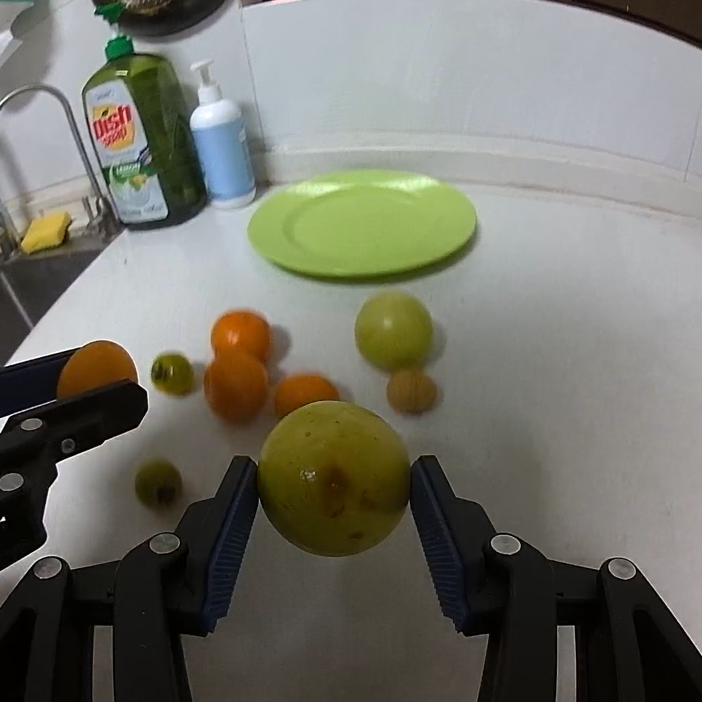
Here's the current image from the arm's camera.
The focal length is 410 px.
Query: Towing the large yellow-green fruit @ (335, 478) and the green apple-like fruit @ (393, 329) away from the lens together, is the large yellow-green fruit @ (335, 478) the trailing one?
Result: Yes
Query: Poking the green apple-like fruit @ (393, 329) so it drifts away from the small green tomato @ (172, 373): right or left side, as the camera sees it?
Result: Left
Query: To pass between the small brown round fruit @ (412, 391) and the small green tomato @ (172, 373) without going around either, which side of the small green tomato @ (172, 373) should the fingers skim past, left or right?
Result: Right
